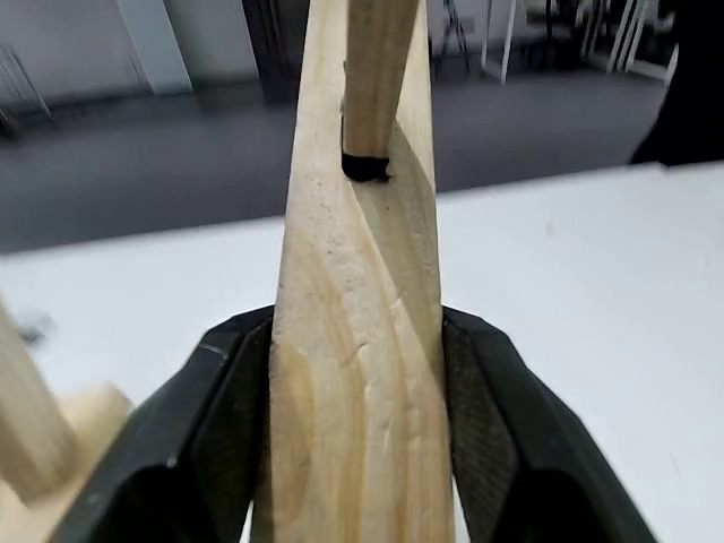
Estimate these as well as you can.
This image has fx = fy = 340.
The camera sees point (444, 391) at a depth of 8.4 centimeters.
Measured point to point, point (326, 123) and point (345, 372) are 7.3 centimeters apart.
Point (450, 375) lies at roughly 8.5 centimeters from the camera.
